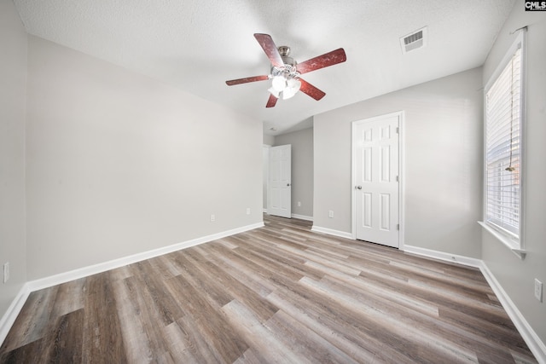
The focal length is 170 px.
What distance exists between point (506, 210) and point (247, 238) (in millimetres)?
3139

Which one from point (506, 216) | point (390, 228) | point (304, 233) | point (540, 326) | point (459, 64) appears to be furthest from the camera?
point (304, 233)

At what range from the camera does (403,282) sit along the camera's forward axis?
1.81 m

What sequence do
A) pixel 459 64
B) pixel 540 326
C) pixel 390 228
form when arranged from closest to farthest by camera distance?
1. pixel 540 326
2. pixel 459 64
3. pixel 390 228

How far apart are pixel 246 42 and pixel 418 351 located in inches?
109

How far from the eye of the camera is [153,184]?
244cm

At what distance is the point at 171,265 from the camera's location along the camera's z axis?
2176 millimetres

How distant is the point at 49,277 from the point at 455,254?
183 inches

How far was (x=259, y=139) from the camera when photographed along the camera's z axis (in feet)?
13.0

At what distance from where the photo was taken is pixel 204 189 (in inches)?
119

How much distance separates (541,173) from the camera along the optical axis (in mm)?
1068

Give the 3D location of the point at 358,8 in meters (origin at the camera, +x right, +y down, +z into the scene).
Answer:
(0.68, -1.38, 1.38)

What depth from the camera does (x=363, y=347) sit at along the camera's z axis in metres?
1.11

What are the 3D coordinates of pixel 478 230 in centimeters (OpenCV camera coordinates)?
(251, 60, 212)

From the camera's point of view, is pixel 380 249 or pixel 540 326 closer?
pixel 540 326

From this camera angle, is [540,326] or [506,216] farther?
[506,216]

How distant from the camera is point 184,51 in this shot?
1.87m

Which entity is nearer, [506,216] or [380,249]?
[506,216]

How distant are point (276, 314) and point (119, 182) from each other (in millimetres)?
2347

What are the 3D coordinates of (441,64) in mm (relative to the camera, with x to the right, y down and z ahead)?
(1989, -1390, 2045)

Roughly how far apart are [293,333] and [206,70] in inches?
111

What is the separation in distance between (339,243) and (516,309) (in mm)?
1771

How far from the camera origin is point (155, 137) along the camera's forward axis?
245 centimetres
